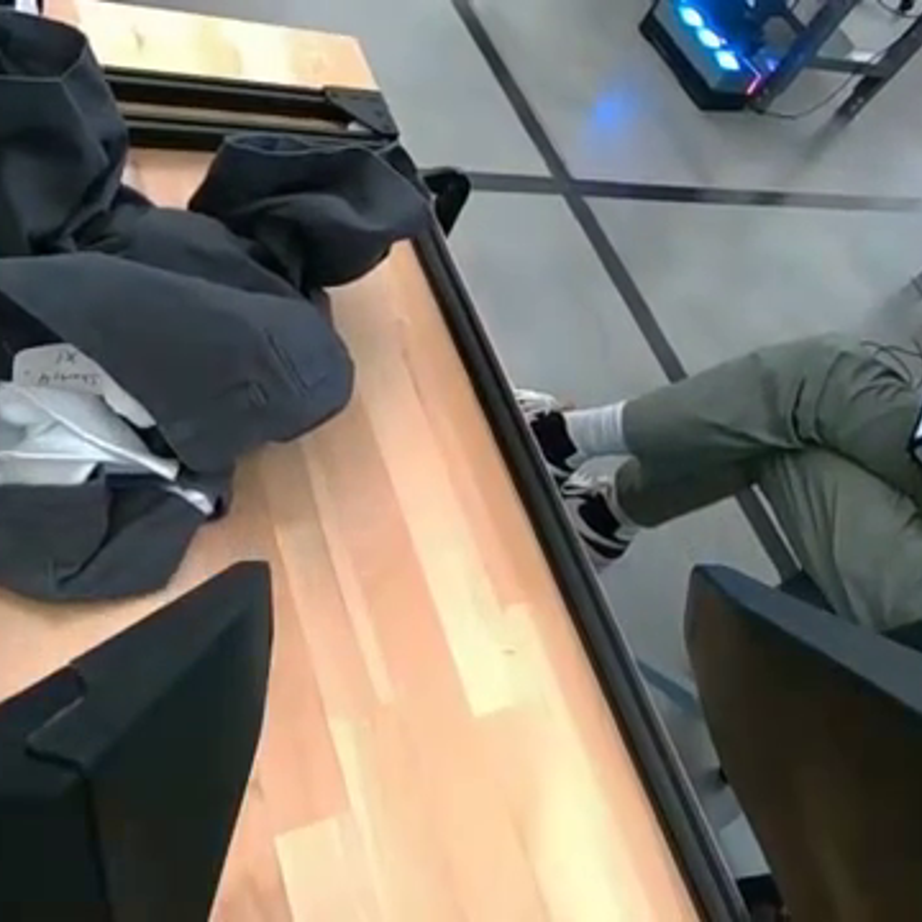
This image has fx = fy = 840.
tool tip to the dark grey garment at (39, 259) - 383mm
